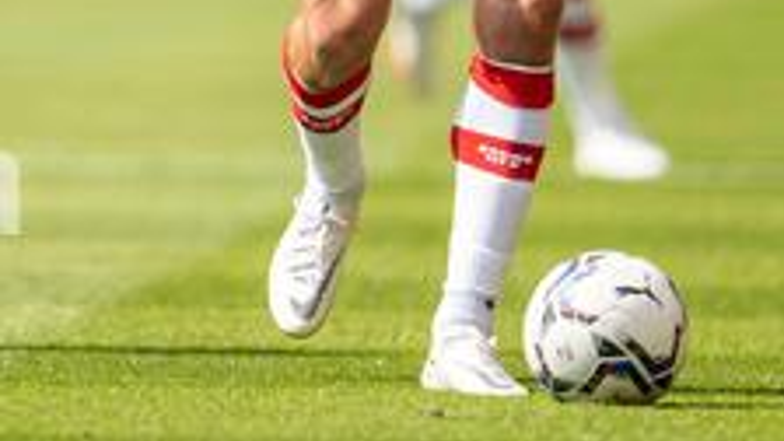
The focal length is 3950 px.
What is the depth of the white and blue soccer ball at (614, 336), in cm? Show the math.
Edge pixels: (522, 327), (686, 327)
True span ≈ 27.7 cm
Span in pixels = 686 - 522 = 164 px
Distance from the camera = focal length * true span / span in pixels = 3950 * 27.7 / 164 = 667.2 cm
